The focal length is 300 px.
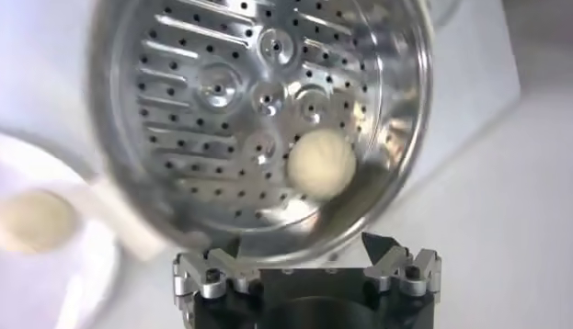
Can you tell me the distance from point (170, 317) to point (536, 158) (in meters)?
0.67

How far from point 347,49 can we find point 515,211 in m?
0.38

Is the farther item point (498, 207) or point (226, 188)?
point (498, 207)

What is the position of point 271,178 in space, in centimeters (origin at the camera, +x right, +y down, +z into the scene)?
(-1.6, 1.5, 32.3)

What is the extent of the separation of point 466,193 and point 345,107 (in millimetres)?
347

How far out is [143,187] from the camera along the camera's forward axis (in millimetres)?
253

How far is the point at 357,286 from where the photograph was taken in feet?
0.49

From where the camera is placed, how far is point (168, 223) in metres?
0.24

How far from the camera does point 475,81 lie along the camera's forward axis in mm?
602

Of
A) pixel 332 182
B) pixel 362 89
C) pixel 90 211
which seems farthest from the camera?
pixel 362 89

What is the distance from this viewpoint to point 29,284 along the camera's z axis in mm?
394

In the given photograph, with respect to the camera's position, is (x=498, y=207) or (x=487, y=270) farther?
(x=498, y=207)

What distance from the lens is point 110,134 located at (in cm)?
22.6

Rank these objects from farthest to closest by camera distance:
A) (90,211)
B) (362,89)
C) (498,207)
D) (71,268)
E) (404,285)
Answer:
1. (498,207)
2. (71,268)
3. (362,89)
4. (90,211)
5. (404,285)

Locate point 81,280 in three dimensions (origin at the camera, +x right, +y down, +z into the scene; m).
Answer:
(-0.280, 0.159, 0.408)

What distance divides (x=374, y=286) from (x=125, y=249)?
0.40 meters

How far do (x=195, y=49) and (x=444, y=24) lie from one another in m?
0.48

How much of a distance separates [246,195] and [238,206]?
0.01m

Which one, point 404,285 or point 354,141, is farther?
point 354,141

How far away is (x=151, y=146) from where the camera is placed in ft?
0.91

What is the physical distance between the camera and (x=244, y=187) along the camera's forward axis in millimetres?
314

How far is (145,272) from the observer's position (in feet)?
1.47

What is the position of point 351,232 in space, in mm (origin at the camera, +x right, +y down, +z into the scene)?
(64, 67, 295)
